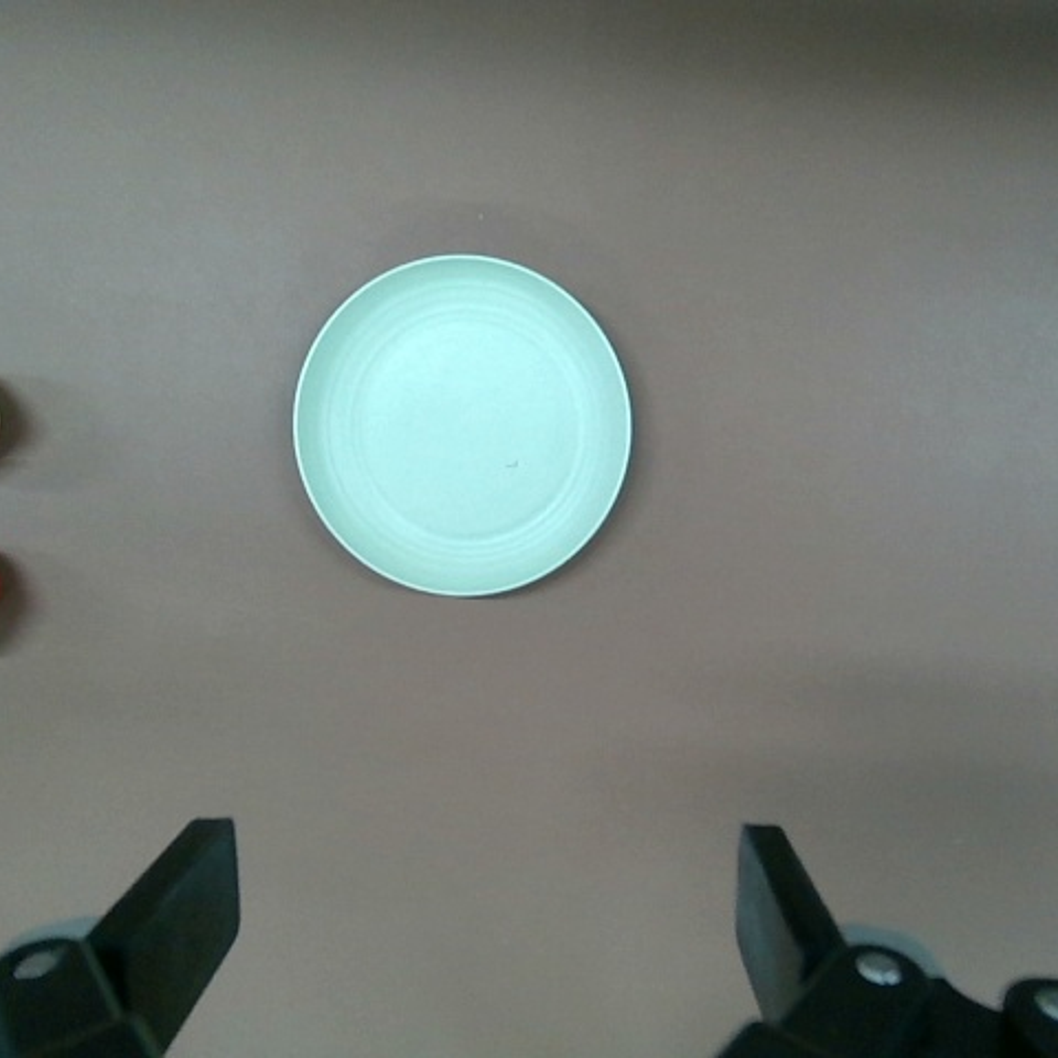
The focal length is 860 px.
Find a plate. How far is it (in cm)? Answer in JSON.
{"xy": [461, 417], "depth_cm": 59.0}
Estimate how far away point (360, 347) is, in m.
0.58
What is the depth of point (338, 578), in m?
0.61
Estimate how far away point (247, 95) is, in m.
0.58
